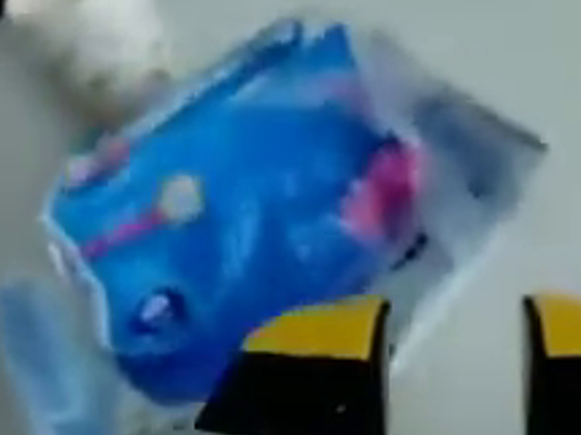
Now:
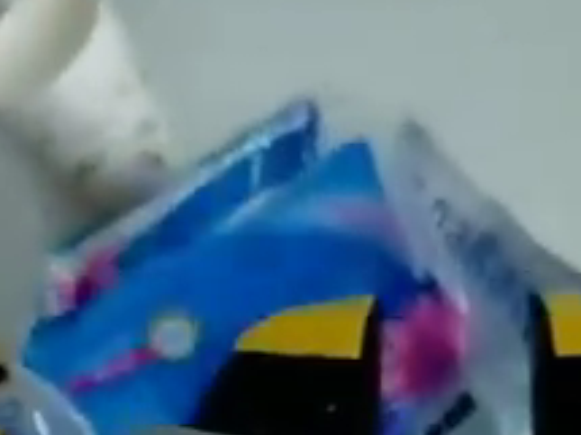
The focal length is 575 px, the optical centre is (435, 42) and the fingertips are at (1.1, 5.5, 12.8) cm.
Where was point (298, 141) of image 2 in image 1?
[286, 48]
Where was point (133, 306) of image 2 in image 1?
[143, 177]
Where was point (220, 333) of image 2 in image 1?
[220, 194]
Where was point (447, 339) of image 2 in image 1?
[404, 180]
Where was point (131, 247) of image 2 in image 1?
[140, 138]
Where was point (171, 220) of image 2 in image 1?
[176, 116]
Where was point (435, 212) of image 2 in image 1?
[397, 88]
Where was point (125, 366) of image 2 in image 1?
[135, 229]
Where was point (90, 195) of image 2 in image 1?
[101, 109]
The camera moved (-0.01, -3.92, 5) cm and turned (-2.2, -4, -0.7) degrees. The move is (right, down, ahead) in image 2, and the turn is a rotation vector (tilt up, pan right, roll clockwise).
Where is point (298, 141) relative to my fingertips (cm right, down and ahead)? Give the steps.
Match in image 1: (286, 48)
Lens distortion: small
Corrected for the turn = (286, 48) rotated by (2.2, 4, 0.7) degrees = (328, 24)
Shift in y = 24 − 141 = -117 px
Pixels from centre = 24 − 42 = -18 px
Depth = (focal length × move down − pixels from centre × move ahead) ÷ shift = (575 × (-3.92) − (-18) × 5) ÷ (-117) = (-2254 − (-90)) ÷ (-117) = -2164 ÷ (-117) = 18.5 cm
Right of the camera = (x − centre x) × depth ÷ focal length = (298 − 435) × 18.5 ÷ 575 = -4.4 cm
Down from the camera = (y − centre y) × depth ÷ focal length = (141 − 42) × 18.5 ÷ 575 = 3.2 cm
From the fingertips = (right, down, depth) − fingertips = (-4.4, 3.2, 18.5) − (1.1, 5.5, 12.8) = (-5.5, -2.3, 5.7) cm
Between the fingers? no
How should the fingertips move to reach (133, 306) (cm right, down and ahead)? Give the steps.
Match in image 1: (143, 177)
Lens distortion: too large to triangulate
Depth by eye ≈ 13.7 cm
Right of the camera ≈ -8.7 cm
Down from the camera ≈ 7.7 cm
From the fingertips = (right, down, depth) − fingertips = (-8.7, 7.7, 13.7) − (1.1, 5.5, 12.8) = (-9.8, 2.2, 0.9) cm
Between the fingers? no
